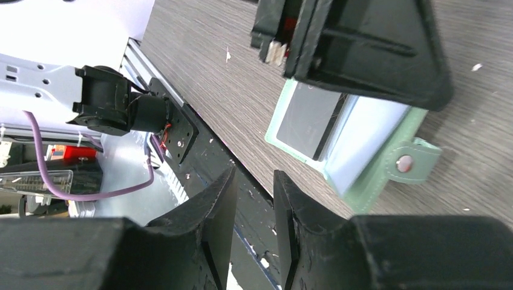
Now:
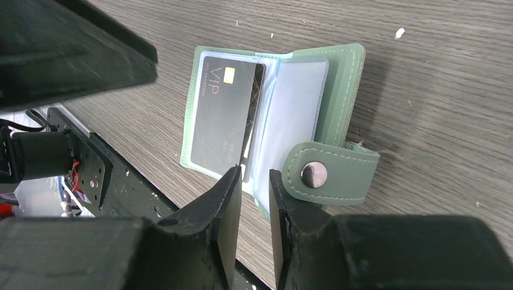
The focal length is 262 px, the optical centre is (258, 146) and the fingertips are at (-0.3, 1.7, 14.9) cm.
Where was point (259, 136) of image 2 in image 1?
[340, 127]
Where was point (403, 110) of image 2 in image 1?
[465, 126]
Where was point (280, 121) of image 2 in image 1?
[365, 117]
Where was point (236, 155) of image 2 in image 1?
[317, 139]
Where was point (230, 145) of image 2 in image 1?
[314, 130]
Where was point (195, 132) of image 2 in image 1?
[285, 117]
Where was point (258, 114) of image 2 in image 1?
[343, 110]
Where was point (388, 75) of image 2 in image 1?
[460, 98]
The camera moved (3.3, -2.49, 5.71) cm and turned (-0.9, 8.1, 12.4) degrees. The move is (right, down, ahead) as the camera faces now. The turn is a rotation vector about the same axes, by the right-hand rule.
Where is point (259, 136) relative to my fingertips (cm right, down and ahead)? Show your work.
In image 1: (340, 127)
Lens distortion: small
With the camera's turn undone = (340, 127) rotated by (0.9, -8.1, -12.4) degrees = (295, 111)
Parallax in x = 295 - 259 = 36 px
Pixels from centre = 295 - 258 = 37 px
Depth = (focal length · move right - pixels from centre · move ahead) / parallax = (262 · 3.3 - 37 · 5.71) / 36 = (864.6 - 211.27) / 36 = 653.33 / 36 = 18.1 cm
Right of the camera = (x - centre x) · depth / focal length = (259 - 258) · 18.1 / 262 = 0.1 cm
Down from the camera = (y - centre y) · depth / focal length = (136 - 146) · 18.1 / 262 = -0.7 cm
Offset = (right, down, depth) - fingertips = (0.1, -0.7, 18.1) - (-0.3, 1.7, 14.9) = (0.4, -2.4, 3.2) cm
Between the fingers? no
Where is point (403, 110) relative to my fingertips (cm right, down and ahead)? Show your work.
In image 1: (465, 126)
Lens distortion: small
With the camera's turn undone = (465, 126) rotated by (0.9, -8.1, -12.4) degrees = (403, 88)
Parallax in y = 88 - 110 = -22 px
Pixels from centre = 88 - 146 = -58 px
Depth = (focal length · move down - pixels from centre · move ahead) / parallax = (262 · (-2.49) - (-58) · 5.71) / (-22) = (-652.38 - (-331.18)) / (-22) = -321.2 / (-22) = 14.6 cm
Right of the camera = (x - centre x) · depth / focal length = (403 - 258) · 14.6 / 262 = 8.1 cm
Down from the camera = (y - centre y) · depth / focal length = (110 - 146) · 14.6 / 262 = -2.0 cm
Offset = (right, down, depth) - fingertips = (8.1, -2.0, 14.6) - (-0.3, 1.7, 14.9) = (8.4, -3.7, -0.3) cm
Between the fingers? no
